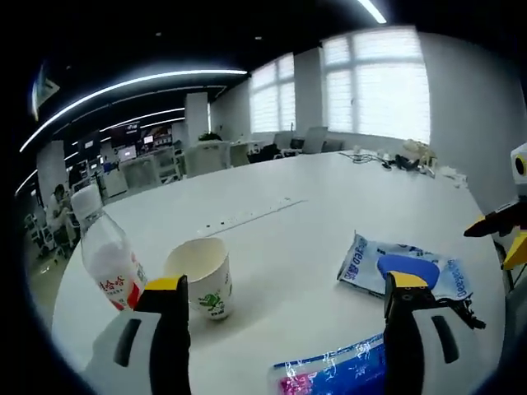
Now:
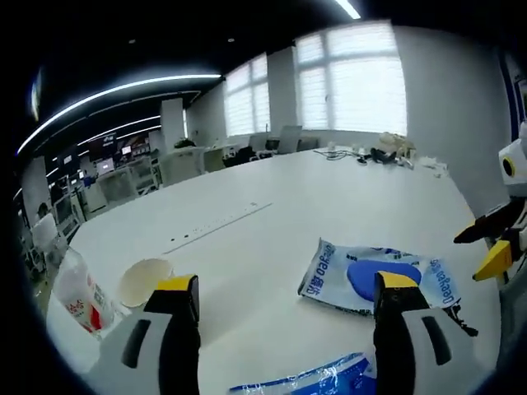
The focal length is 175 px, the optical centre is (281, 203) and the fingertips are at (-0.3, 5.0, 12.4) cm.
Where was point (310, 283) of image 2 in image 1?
[347, 270]
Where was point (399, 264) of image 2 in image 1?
[421, 260]
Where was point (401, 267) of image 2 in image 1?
[422, 263]
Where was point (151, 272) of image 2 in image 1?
[200, 253]
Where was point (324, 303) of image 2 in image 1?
[359, 287]
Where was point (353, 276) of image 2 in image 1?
[382, 267]
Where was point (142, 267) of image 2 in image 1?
[189, 248]
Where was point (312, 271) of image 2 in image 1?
[349, 260]
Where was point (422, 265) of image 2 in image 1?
[440, 263]
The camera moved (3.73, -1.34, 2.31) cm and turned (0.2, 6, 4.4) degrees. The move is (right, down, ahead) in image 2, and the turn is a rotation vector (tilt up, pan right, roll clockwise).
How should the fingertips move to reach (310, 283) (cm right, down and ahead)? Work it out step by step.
In image 1: (347, 270)
Lens distortion: too large to triangulate
Depth ≈ 19.4 cm
Right of the camera ≈ 3.5 cm
Down from the camera ≈ 9.8 cm
Offset = (right, down, depth) - fingertips = (3.5, 9.8, 19.4) - (-0.3, 5.0, 12.4) = (3.8, 4.8, 7.0) cm
Would closing now pinch that exact spot? no
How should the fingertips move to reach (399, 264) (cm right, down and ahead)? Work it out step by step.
In image 1: (421, 260)
Lens distortion: large, but it mostly cancels out here
Without the rotation = (421, 260) rotated by (-0.2, -6, -4.4) degrees = (397, 247)
Disparity in y = 247 - 264 = -17 px
Pixels from centre = 247 - 203 = 44 px
Depth = (focal length × move down - pixels from centre × move ahead) / disparity = (175 × (-1.34) - 44 × 2.31) / (-17) = (-234.5 - 101.64) / (-17) = -336.14 / (-17) = 19.8 cm
Right of the camera ≈ 17.0 cm
Down from the camera ≈ 8.9 cm
Offset = (right, down, depth) - fingertips = (17.0, 8.9, 19.8) - (-0.3, 5.0, 12.4) = (17.3, 3.9, 7.4) cm
Would closing now pinch that exact spot? no
